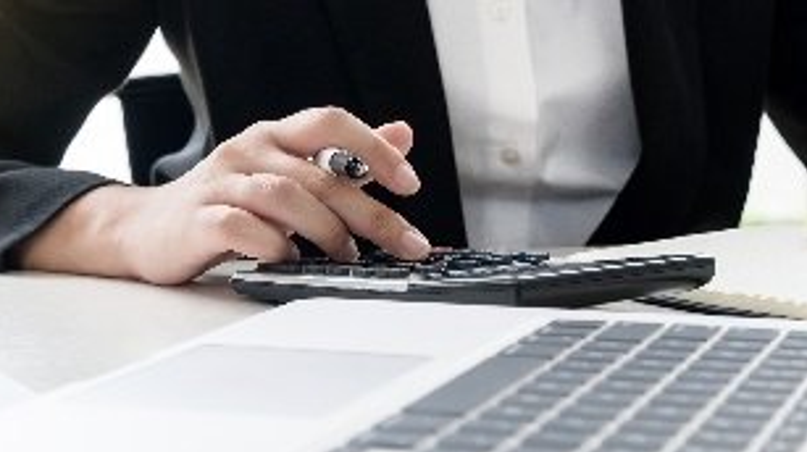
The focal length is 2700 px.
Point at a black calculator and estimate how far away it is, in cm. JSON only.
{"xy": [479, 277], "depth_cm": 103.7}
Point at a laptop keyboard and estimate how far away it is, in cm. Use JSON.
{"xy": [605, 427], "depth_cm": 70.3}
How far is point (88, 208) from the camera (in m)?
1.238
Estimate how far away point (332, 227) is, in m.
1.138
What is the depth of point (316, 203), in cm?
113.4
